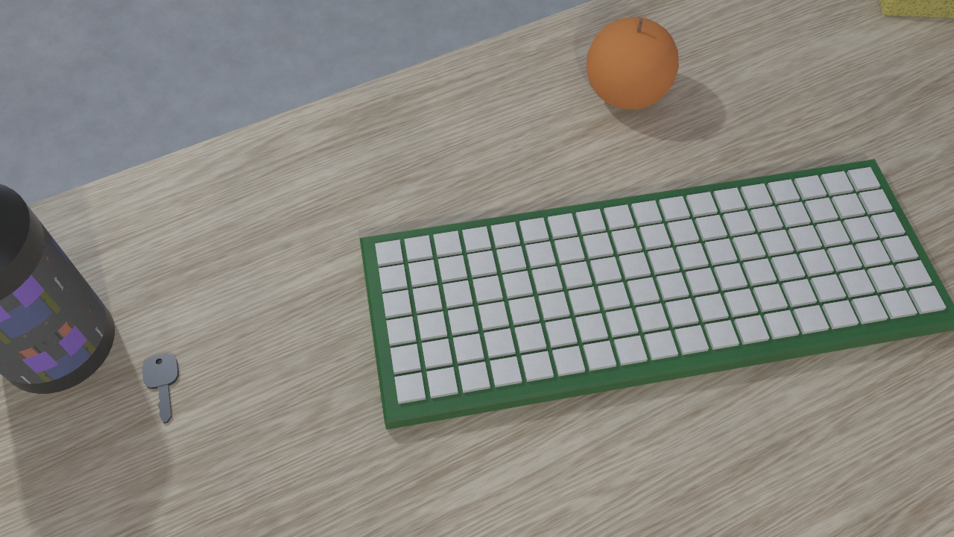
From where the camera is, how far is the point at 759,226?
554 millimetres

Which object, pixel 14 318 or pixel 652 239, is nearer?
pixel 14 318

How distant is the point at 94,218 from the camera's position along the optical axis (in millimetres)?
580

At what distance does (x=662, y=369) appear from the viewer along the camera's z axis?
1.655ft

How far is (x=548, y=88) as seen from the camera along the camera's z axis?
0.641m

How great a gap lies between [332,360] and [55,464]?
0.167m

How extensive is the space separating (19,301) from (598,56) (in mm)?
392

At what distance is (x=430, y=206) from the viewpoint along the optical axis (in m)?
0.584

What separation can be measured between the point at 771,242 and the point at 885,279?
72mm

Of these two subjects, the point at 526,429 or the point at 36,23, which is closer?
the point at 526,429

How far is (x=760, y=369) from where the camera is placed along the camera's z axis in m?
0.520

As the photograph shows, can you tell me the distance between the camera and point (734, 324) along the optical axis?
1.706ft

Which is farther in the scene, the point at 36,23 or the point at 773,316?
the point at 36,23

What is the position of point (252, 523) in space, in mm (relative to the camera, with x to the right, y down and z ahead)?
(-124, 141, 471)

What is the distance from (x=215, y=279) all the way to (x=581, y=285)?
0.776ft

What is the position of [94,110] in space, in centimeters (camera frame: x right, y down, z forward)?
(-84.4, -34.8, 187.9)

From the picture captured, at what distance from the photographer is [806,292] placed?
1.733 ft
